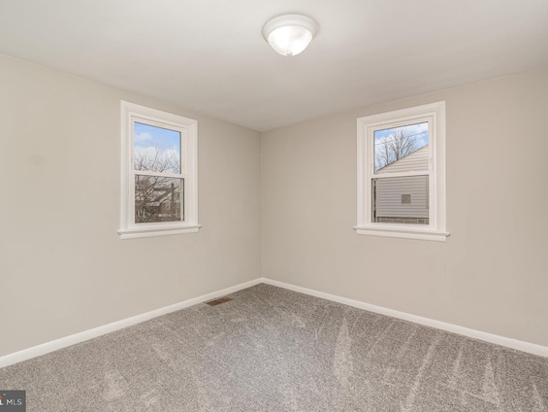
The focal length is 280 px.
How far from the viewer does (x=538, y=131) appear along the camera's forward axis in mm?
2396

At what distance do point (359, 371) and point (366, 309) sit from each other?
1.30 m

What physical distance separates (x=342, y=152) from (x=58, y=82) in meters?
3.02

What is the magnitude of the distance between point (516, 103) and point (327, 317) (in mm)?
2707

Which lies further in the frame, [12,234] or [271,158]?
[271,158]

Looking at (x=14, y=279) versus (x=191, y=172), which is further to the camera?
(x=191, y=172)

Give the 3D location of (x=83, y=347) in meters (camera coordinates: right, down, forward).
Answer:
(-1.68, 1.25, 2.44)

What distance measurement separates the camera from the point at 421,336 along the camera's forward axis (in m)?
2.68

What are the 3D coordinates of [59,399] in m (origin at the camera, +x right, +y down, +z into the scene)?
(-1.39, 1.25, 1.79)

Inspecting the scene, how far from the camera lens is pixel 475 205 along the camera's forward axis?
2.68 m

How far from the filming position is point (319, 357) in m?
2.32

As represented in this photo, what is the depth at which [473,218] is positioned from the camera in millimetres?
2692

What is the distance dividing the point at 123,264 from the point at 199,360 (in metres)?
1.30

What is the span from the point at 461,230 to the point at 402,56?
1.71m

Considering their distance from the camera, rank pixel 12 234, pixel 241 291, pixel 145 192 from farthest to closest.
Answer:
pixel 241 291, pixel 145 192, pixel 12 234

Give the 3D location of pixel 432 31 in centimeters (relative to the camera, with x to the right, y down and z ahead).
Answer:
(107, -119, 192)

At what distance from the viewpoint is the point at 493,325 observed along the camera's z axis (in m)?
2.59

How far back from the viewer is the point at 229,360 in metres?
2.26

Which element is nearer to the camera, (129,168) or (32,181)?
(32,181)

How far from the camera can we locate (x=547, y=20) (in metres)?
1.81

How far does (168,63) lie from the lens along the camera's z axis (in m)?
2.34

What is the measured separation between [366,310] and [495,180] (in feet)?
6.19

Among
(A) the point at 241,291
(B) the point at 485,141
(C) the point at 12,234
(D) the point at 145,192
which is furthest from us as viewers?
(A) the point at 241,291
